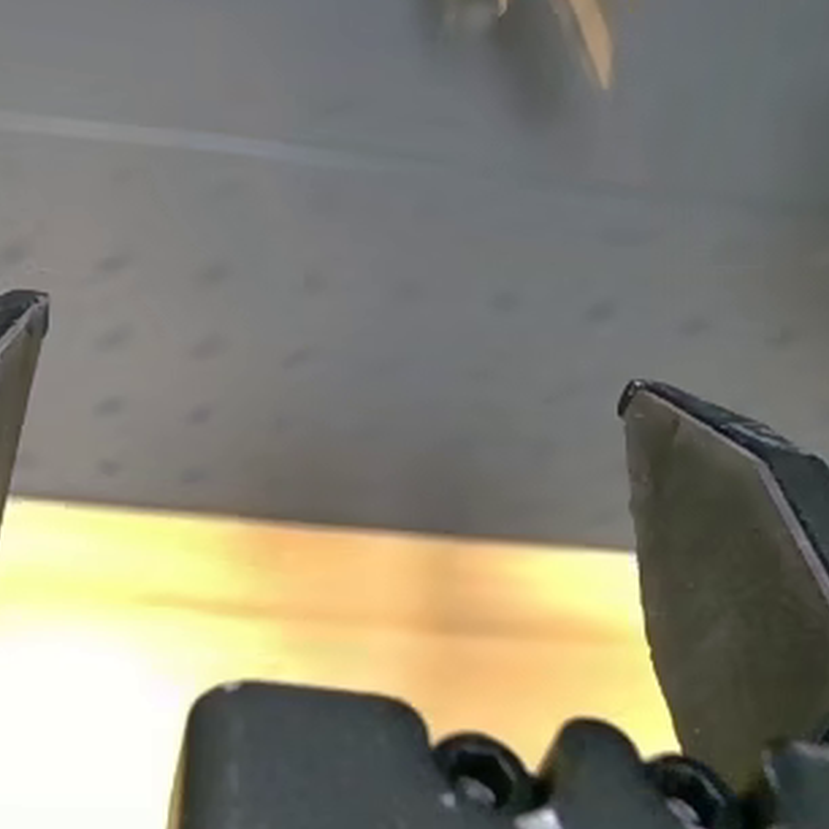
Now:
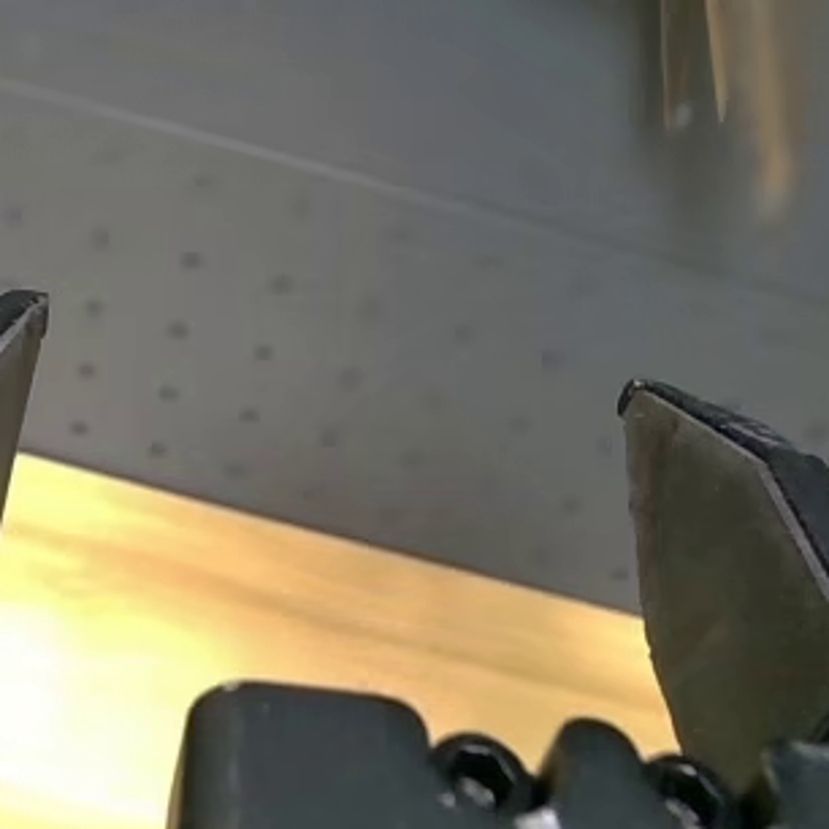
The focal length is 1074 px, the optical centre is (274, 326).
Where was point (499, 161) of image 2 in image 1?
[308, 93]
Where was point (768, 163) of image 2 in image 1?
[585, 52]
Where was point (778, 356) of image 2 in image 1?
[639, 253]
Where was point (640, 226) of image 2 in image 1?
[469, 139]
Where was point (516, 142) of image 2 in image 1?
[321, 70]
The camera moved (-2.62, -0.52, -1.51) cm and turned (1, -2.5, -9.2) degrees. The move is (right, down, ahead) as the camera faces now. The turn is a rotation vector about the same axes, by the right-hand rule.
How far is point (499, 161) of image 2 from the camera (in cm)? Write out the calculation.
Same point in image 1: (308, 93)
Lens distortion: small
With the camera's turn undone = (308, 93) rotated by (-1, 2.5, 9.2) degrees = (390, 124)
Parallax in x = 390 - 499 = -109 px
Pixels from centre = 390 - 274 = 116 px
Depth = (focal length · move right - pixels from centre · move ahead) / parallax = (1074 · (-2.62) - 116 · (-1.51)) / (-109) = (-2813.88 - (-175.16)) / (-109) = -2638.72 / (-109) = 24.2 cm
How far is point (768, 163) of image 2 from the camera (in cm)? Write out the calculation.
Same point in image 1: (585, 52)
Lens distortion: small
With the camera's turn undone = (585, 52) rotated by (-1, 2.5, 9.2) degrees = (674, 125)
Parallax in x = 674 - 768 = -94 px
Pixels from centre = 674 - 274 = 400 px
Depth = (focal length · move right - pixels from centre · move ahead) / parallax = (1074 · (-2.62) - 400 · (-1.51)) / (-94) = (-2813.88 - (-604)) / (-94) = -2209.88 / (-94) = 23.5 cm
